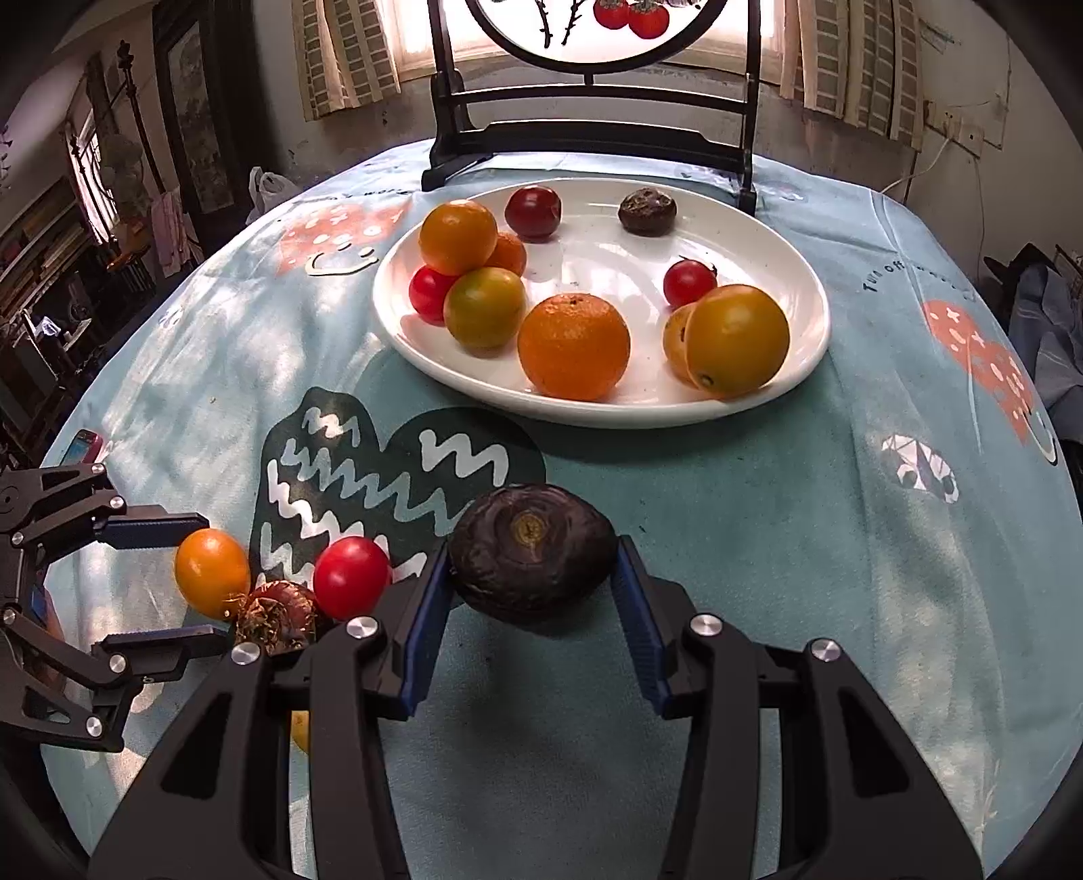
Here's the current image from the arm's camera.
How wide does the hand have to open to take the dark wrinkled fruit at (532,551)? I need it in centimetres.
Around 4.5 centimetres.

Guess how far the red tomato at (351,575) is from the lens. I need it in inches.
Around 4.8 inches.

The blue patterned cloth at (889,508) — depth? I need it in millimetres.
Around 122 millimetres.

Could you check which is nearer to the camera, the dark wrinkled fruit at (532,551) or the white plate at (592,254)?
The dark wrinkled fruit.

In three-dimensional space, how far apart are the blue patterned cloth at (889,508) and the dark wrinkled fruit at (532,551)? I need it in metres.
Around 0.144 metres.

